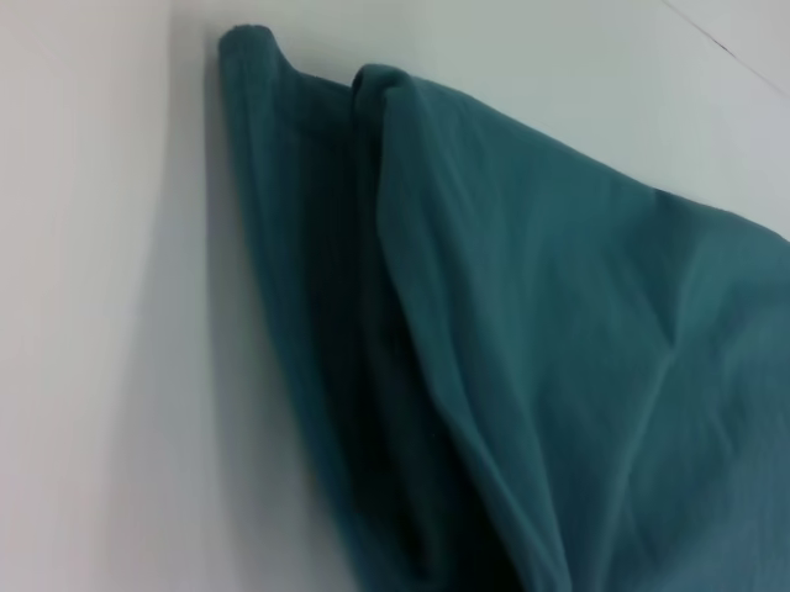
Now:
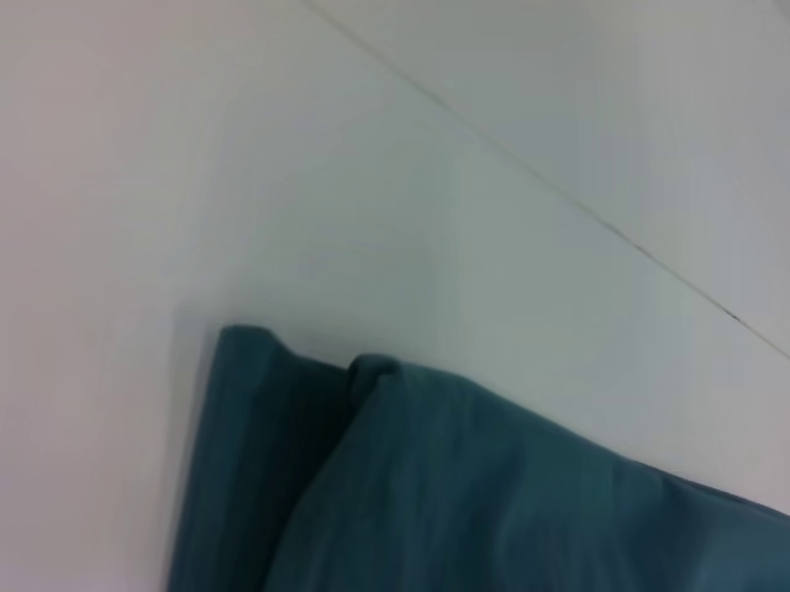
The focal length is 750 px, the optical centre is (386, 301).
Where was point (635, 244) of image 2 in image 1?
out of view
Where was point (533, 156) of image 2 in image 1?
out of view
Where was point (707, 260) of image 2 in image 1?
out of view
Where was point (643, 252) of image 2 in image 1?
out of view
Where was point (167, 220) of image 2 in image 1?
out of view
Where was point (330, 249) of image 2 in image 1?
out of view
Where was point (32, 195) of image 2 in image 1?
out of view
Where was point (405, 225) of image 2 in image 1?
out of view
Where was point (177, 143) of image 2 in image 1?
out of view
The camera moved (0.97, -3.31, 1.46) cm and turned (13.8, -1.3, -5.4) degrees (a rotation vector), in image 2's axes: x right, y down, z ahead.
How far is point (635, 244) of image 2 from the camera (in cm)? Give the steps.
In image 1: out of view, so can't triangulate
Depth ≈ 45.7 cm
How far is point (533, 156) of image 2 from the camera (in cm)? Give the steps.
In image 1: out of view, so can't triangulate
Depth ≈ 41.2 cm
